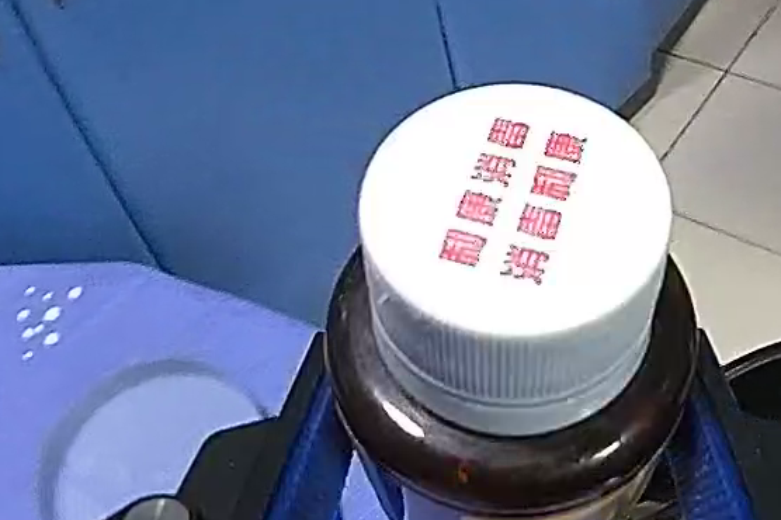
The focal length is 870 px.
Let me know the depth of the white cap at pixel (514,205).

about 0.078 metres

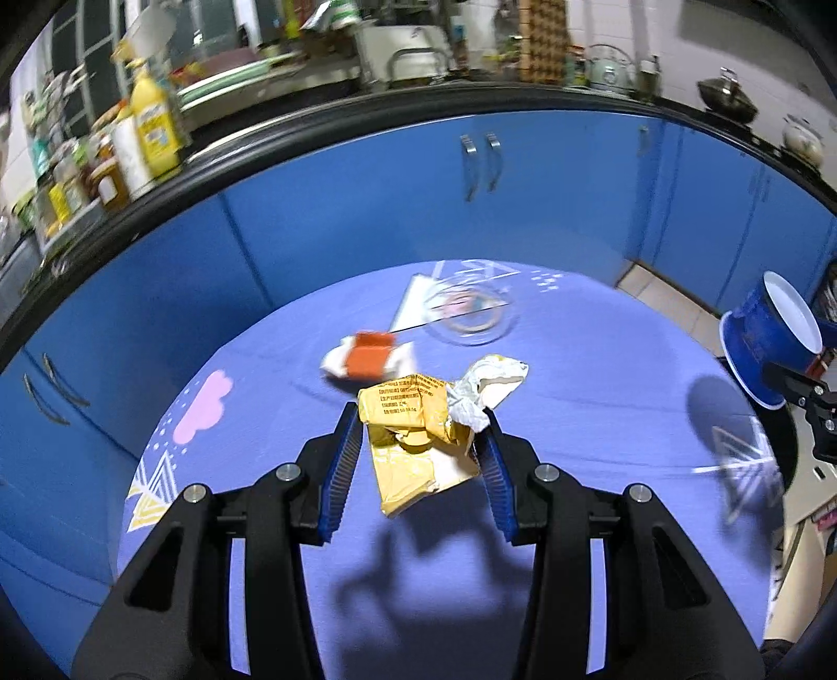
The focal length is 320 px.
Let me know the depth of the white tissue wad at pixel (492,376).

about 0.094 metres

